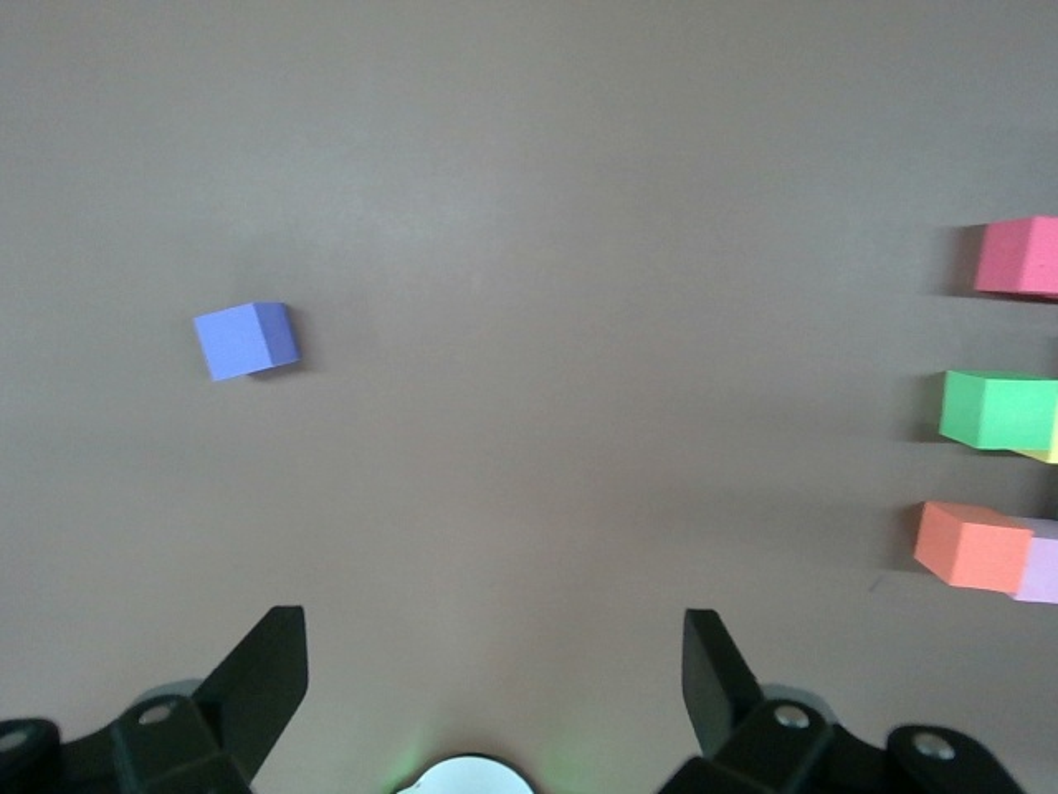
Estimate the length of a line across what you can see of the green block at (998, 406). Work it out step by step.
True size ≈ 6.6 cm
Edges: (997, 449), (999, 373)
Apparent size = √((999 - 997)² + (449 - 373)²) = 76 px
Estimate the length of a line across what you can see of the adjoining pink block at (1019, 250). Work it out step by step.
True size ≈ 5.9 cm
Edges: (1016, 292), (1022, 219)
Apparent size = √((1022 - 1016)² + (292 - 219)²) = 73 px
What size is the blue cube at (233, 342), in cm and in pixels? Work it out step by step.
True size ≈ 7.9 cm
Edges: (203, 350), (289, 328)
Apparent size = √((289 - 203)² + (350 - 328)²) = 89 px
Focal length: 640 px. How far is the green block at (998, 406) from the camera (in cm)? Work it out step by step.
Distance from the camera = focal length × true size / apparent size = 640 × 6.6 / 76 = 55.6 cm
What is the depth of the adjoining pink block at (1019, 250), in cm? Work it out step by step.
Distance from the camera = focal length × true size / apparent size = 640 × 5.9 / 73 = 51.7 cm
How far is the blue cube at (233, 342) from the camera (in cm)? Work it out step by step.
Distance from the camera = focal length × true size / apparent size = 640 × 7.9 / 89 = 56.8 cm
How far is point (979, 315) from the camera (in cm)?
58.8
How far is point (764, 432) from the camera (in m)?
0.618
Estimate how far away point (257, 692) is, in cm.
12.5
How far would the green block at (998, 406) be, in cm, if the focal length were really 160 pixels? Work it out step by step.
Distance from the camera = focal length × true size / apparent size = 160 × 6.6 / 76 = 13.9 cm
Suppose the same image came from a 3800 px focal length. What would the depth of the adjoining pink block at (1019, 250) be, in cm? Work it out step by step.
Distance from the camera = focal length × true size / apparent size = 3800 × 5.9 / 73 = 307.1 cm
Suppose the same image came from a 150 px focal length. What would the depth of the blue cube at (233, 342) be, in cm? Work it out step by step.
Distance from the camera = focal length × true size / apparent size = 150 × 7.9 / 89 = 13.3 cm
